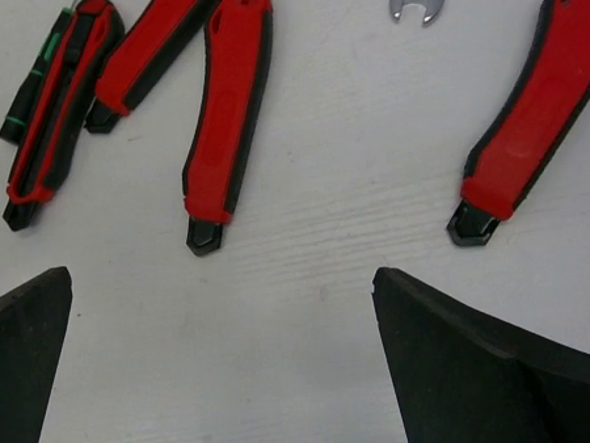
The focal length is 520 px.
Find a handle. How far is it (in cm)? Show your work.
Pixel: (237, 32)
Edges: (201, 113), (255, 121)
Span in pixels = sqrt((255 - 201)**2 + (121 - 113)**2) = 55 px
Actual span ~ 3.0 cm
Distance from the camera = focal length * actual span / span in pixels = 520 * 3.0 / 55 = 28.4 cm
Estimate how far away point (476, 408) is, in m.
0.089
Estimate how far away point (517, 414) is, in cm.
7.7
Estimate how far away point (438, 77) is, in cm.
27.5
